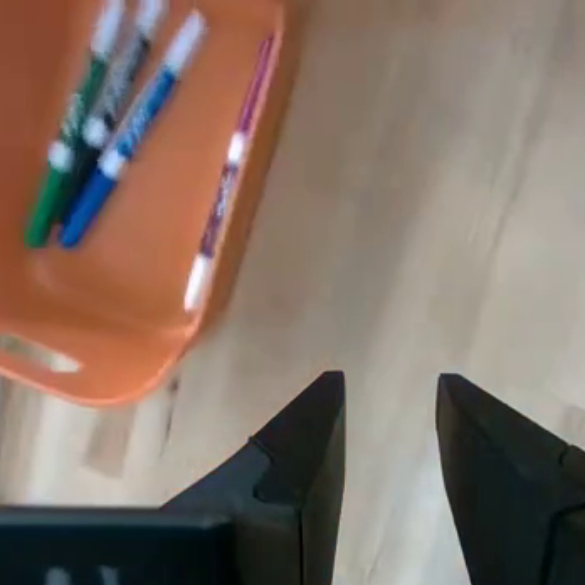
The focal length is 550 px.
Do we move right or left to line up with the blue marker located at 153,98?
left
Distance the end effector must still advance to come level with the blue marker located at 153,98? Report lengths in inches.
8in
